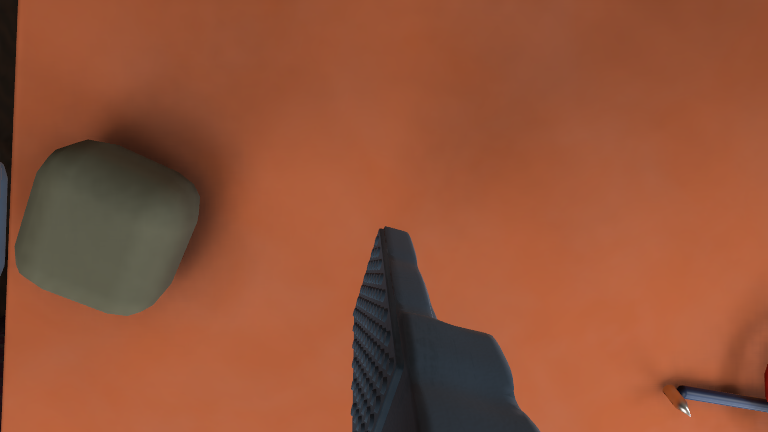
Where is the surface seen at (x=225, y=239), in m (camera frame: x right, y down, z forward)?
(-0.067, 0.010, 0.191)

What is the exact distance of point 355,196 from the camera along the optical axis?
0.617 ft

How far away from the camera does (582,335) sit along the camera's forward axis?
217 millimetres

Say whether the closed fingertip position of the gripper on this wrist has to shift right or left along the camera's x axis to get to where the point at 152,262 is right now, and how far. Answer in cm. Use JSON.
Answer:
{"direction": "left", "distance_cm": 7.5}

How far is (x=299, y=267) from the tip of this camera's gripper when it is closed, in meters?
0.062

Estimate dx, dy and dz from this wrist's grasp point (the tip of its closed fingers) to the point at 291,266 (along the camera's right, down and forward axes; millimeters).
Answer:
(-34, 5, 53)

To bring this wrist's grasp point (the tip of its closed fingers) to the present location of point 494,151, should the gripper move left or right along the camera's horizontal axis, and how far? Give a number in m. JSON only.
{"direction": "right", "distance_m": 0.052}

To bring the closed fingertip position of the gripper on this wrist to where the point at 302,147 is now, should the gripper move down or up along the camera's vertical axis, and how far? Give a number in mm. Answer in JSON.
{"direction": "up", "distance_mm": 44}

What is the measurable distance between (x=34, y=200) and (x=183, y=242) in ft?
0.155

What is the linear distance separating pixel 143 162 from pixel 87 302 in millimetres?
53

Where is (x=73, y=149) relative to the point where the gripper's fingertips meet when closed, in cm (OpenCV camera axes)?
(-9.7, -3.9, 0.7)

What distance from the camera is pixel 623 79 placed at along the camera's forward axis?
17.9 centimetres

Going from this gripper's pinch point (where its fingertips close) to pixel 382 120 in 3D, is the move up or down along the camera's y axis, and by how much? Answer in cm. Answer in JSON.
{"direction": "up", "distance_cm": 5.5}

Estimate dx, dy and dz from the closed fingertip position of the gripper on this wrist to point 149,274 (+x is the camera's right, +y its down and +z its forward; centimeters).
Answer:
(-7.7, 0.4, 1.6)

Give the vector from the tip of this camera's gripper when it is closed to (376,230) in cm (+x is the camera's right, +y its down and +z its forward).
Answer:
(0.3, -1.1, 5.0)

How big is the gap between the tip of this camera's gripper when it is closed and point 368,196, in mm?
51

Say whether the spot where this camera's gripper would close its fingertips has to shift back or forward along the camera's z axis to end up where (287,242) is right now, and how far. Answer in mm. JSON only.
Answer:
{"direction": "forward", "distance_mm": 49}

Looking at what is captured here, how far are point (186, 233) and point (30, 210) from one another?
4.8 centimetres

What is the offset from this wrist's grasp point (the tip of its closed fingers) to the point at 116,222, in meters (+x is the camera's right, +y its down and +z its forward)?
(-0.082, -0.015, 0.005)

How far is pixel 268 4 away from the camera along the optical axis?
16.3 centimetres
